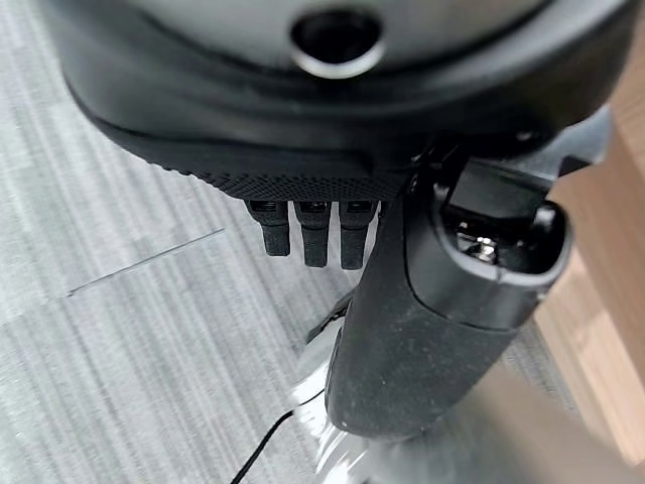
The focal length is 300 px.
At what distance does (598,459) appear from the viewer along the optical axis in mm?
108

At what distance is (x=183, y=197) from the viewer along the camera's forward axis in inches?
23.78

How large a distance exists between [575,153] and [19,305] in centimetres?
81.8

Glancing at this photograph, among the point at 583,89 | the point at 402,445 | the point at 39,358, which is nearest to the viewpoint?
the point at 583,89

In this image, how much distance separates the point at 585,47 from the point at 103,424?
0.768 meters

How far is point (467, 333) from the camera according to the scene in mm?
61

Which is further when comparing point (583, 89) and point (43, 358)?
point (43, 358)

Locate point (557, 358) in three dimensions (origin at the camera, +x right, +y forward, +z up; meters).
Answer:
(0.456, 0.630, -0.217)

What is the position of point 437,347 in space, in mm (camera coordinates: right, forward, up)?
(22, 65, -20)

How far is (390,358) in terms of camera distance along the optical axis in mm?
74

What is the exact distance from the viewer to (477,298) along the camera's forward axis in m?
0.056

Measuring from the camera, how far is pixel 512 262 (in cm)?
5.5

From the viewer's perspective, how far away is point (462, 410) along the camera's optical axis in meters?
0.113

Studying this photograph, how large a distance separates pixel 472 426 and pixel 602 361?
67.0 cm

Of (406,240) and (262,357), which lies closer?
(406,240)

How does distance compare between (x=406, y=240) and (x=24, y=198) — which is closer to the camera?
(x=406, y=240)

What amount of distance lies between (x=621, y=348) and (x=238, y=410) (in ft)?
2.434

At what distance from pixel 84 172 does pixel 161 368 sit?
40.6 centimetres

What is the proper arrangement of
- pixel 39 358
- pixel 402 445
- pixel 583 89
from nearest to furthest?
pixel 583 89 → pixel 402 445 → pixel 39 358

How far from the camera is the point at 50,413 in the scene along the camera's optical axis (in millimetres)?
546

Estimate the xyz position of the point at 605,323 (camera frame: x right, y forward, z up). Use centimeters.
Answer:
(51.5, 58.3, -13.4)

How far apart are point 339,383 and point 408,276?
0.050 m

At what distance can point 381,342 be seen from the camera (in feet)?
0.240
